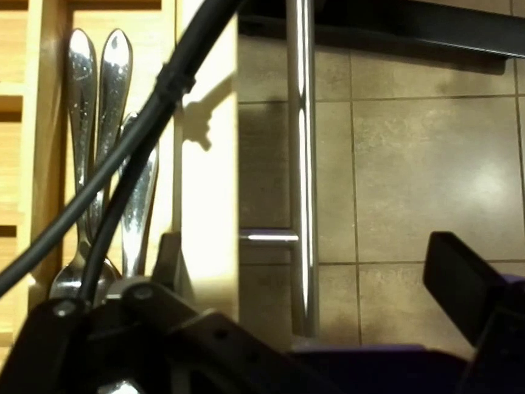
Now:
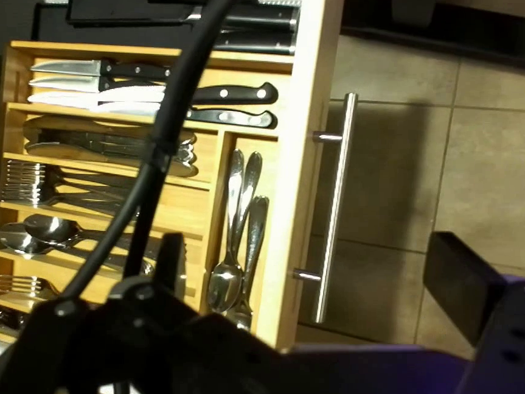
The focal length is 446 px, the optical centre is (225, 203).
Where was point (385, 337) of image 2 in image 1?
hidden
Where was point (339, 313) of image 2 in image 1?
hidden
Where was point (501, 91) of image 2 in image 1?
[394, 80]
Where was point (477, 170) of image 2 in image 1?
[388, 164]
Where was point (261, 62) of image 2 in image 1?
out of view
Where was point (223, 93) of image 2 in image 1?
out of view
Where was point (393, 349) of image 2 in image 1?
on the gripper
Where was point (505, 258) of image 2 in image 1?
hidden
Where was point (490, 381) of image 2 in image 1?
on the gripper
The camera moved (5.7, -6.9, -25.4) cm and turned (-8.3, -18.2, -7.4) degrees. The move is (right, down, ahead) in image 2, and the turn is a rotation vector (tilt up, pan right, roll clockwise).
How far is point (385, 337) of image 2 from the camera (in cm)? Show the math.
Same point in image 1: hidden, so can't triangulate
Estimated depth ≈ 110.1 cm
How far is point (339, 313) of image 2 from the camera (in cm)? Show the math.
Same point in image 1: hidden, so can't triangulate
Estimated depth ≈ 113.5 cm
